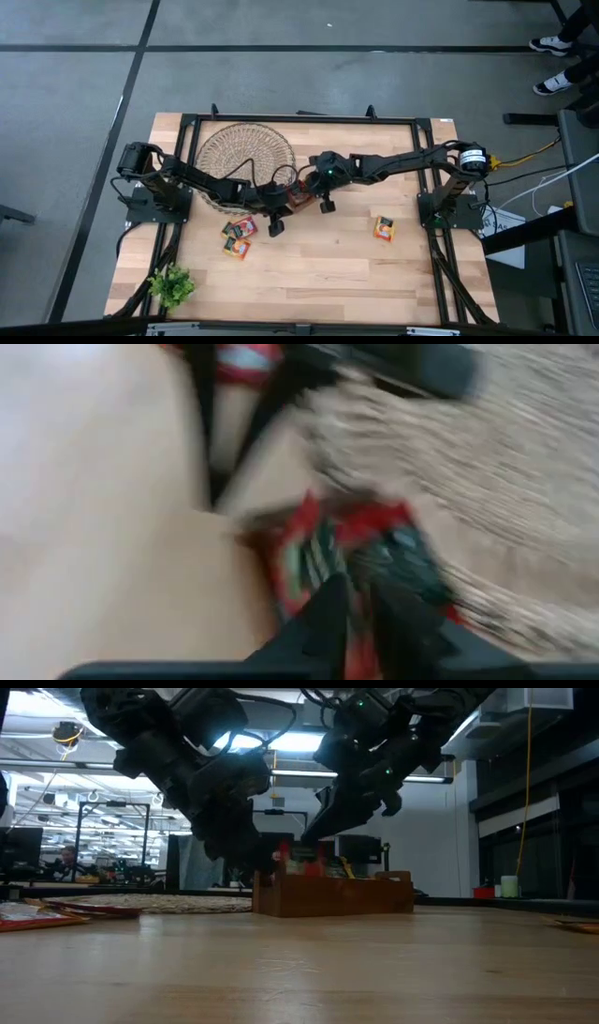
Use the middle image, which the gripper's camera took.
<question>How far across, left or right, is the red sachets at (x=330, y=557) from the jaws?</question>
<answer>Around 0.5 centimetres to the left.</answer>
<question>What's the approach distance from the fingertips to the red sachets at (x=330, y=557)?</question>
<answer>4.3 centimetres or so.</answer>
